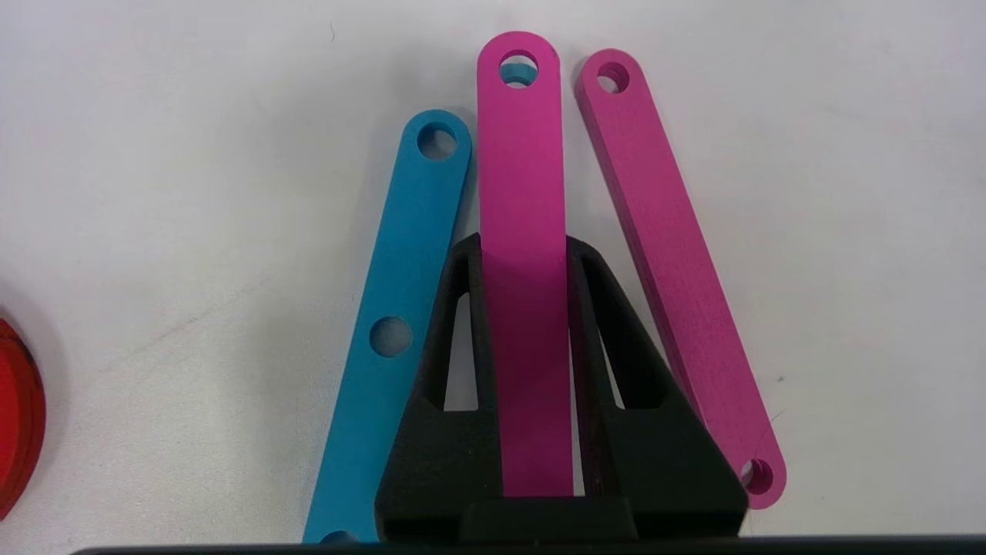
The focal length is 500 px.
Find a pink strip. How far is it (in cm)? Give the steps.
Position in the image: (706, 357)
Endpoints: (596, 52), (761, 507)
Size in pixels = sqrt((761 - 596)^2 + (507 - 52)^2) = 484 px
Physical size: about 13.0 cm
Depth = focal length * physical size / size in pixels = 500 * 13.0 / 484 = 13.4 cm
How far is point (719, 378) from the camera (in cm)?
13.0
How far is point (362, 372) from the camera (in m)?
0.12
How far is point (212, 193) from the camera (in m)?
0.13
